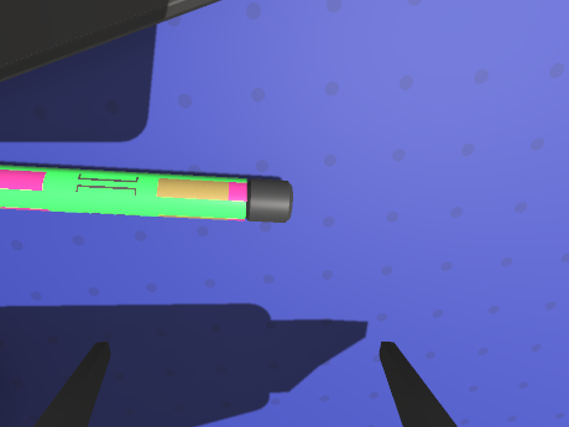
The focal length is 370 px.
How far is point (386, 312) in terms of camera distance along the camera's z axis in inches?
4.73

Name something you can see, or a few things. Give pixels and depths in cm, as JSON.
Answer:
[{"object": "pen", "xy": [74, 191], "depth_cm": 8.1}]

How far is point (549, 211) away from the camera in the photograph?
11.1cm

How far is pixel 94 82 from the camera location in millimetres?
82

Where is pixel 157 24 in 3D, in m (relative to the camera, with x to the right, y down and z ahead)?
(-0.028, -0.042, 0.079)

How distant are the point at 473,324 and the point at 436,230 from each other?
0.129ft

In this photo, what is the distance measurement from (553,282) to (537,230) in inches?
0.83

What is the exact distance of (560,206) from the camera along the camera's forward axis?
11.1 centimetres

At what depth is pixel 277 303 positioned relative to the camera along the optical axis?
0.374 ft

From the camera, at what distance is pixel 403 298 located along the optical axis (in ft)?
0.389

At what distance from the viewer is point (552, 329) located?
13.1cm

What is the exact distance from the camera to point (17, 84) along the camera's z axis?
0.261ft

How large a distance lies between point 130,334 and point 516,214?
12.0cm

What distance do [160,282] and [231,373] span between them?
0.043m

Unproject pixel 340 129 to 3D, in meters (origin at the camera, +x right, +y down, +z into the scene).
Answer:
(0.014, -0.021, 0.094)
